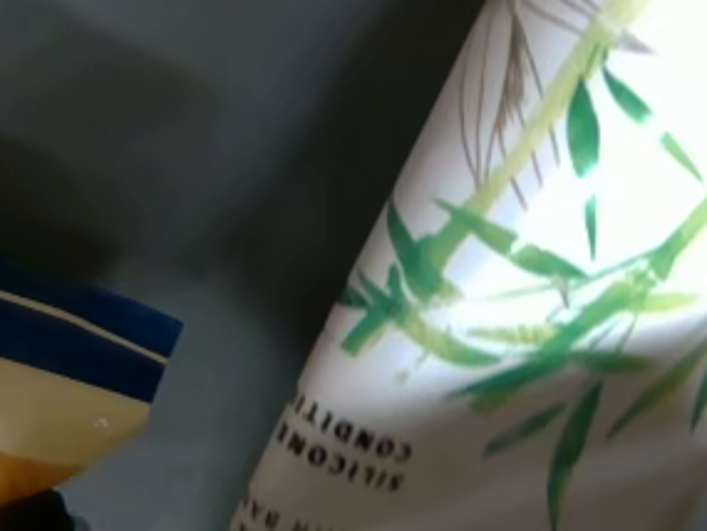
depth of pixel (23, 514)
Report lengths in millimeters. 87
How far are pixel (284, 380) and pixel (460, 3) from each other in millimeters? 65
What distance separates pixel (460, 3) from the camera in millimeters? 116
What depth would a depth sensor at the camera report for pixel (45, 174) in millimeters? 124
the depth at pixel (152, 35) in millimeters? 119
